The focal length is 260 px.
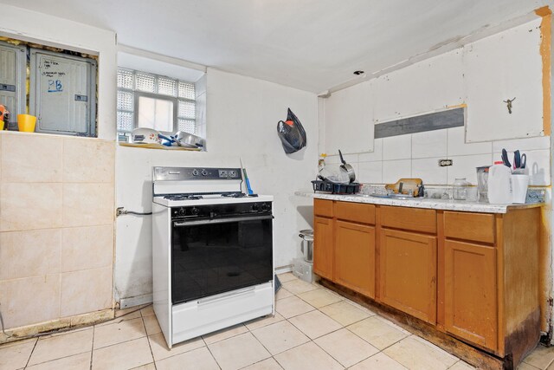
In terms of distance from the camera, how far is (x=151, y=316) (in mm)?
2100

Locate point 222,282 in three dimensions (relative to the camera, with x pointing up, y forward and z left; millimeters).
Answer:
(-699, 1862, 396)

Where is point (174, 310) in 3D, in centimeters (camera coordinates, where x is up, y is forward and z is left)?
(-83, 170, 67)

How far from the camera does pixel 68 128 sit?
2.11m

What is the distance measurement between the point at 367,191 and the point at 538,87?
1.54 metres

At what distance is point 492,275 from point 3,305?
10.1ft

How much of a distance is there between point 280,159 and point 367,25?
5.28 ft

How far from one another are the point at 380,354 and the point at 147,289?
195cm

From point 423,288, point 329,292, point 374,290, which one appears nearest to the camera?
point 423,288

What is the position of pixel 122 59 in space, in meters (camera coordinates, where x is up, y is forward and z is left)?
(1.16, 2.39, 1.43)

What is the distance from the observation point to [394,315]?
2008mm

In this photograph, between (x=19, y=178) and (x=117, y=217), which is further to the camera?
(x=117, y=217)

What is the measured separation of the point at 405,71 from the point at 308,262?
2.21 meters

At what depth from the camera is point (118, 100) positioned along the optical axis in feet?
8.10

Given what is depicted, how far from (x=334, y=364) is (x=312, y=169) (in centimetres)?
226

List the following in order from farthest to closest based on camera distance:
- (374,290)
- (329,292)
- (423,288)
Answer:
(329,292)
(374,290)
(423,288)

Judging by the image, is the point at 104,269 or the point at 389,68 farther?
the point at 389,68

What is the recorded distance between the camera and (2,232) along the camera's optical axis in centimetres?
174

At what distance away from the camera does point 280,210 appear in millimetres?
3098

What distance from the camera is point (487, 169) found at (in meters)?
1.84

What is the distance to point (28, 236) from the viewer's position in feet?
5.93

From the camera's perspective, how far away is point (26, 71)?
1.98 meters

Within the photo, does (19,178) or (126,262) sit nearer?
(19,178)
